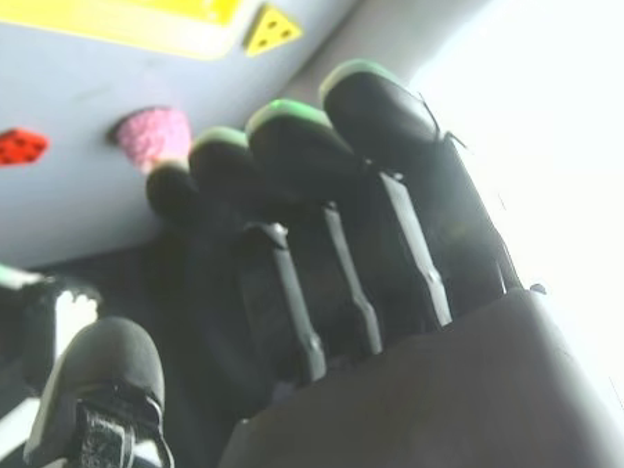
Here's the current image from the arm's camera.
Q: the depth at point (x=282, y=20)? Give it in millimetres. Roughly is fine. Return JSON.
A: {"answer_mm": 375}
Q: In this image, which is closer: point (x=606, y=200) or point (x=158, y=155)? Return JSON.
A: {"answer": "point (x=606, y=200)"}
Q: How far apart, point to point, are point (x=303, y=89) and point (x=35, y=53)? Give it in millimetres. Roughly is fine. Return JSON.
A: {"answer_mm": 248}
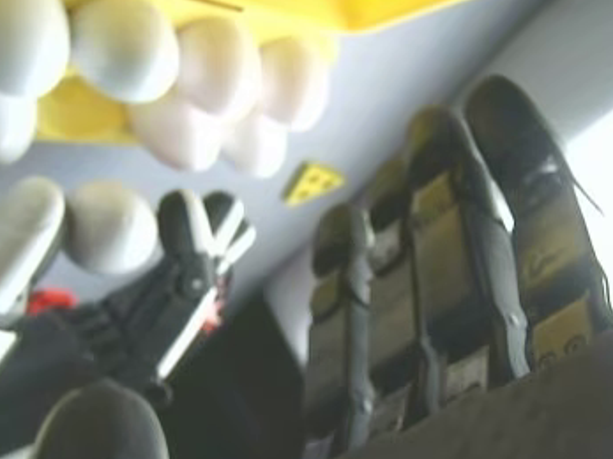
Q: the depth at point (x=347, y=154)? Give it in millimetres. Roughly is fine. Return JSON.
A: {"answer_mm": 455}
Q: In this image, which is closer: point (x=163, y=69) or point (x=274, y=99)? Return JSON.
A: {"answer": "point (x=163, y=69)"}
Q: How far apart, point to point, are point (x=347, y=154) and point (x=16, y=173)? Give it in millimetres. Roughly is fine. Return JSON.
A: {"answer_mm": 228}
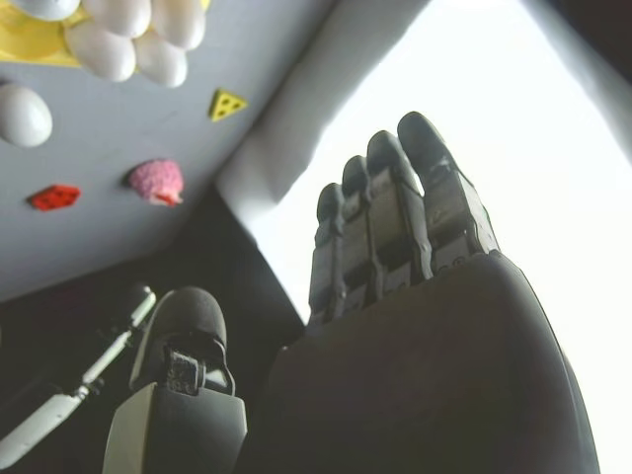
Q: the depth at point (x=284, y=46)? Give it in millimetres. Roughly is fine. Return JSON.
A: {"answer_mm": 369}
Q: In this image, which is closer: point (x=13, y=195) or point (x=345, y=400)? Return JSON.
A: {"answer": "point (x=345, y=400)"}
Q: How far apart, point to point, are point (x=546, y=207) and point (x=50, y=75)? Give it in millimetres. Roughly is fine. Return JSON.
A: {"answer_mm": 444}
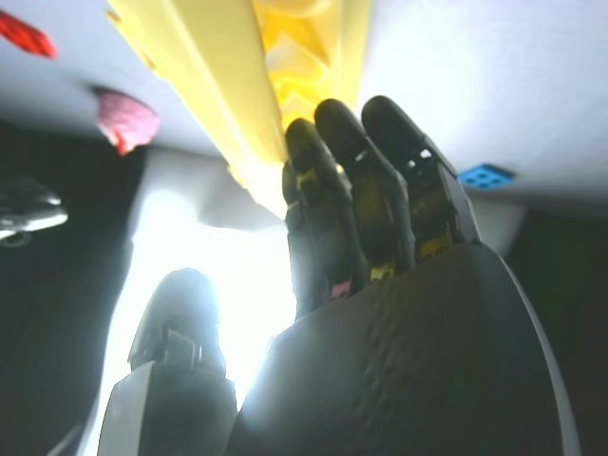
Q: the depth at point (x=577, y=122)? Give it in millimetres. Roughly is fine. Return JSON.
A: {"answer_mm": 230}
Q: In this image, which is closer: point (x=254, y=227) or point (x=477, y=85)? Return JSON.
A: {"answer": "point (x=477, y=85)"}
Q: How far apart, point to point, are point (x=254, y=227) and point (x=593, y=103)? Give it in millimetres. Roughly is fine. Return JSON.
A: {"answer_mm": 406}
